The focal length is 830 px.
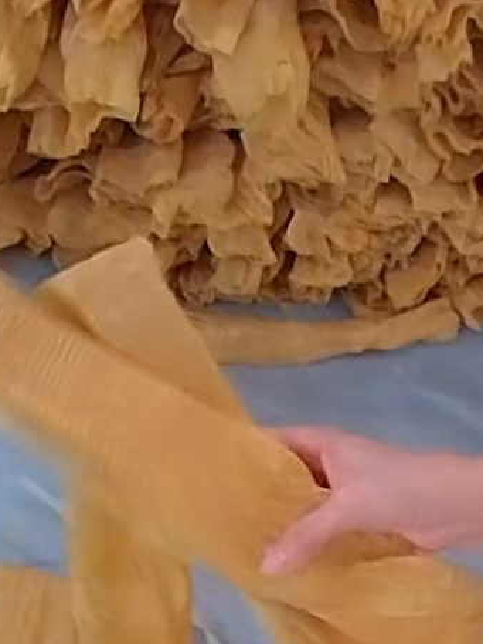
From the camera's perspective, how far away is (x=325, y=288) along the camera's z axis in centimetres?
80.0

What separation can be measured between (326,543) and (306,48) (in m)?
0.387

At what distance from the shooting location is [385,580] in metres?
0.447

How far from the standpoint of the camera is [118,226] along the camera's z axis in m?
0.781

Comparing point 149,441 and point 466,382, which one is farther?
point 466,382

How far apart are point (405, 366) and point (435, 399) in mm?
41

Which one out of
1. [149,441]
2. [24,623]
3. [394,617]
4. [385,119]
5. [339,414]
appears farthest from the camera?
[339,414]

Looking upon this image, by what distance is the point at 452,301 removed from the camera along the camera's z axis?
0.808 meters

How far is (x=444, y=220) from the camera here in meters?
0.750

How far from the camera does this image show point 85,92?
24.59 inches

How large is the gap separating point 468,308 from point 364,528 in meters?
0.414

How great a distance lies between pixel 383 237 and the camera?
77.9 cm

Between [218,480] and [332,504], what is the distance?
0.210 feet

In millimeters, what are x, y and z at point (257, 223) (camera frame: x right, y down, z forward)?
(13, -87, 743)

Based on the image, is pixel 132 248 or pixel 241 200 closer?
pixel 132 248

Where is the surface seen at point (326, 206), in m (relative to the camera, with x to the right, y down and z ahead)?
(0.077, -0.106, 0.775)

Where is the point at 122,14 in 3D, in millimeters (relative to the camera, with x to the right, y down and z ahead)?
(-90, -230, 624)

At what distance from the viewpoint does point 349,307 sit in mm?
842

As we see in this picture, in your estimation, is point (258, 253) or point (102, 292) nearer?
point (102, 292)

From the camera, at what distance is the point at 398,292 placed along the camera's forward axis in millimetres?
799

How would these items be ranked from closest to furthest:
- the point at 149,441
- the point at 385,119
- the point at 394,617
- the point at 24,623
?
the point at 149,441 < the point at 394,617 < the point at 24,623 < the point at 385,119

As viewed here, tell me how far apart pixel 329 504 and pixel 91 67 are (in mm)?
376

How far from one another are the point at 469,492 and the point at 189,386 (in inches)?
5.98
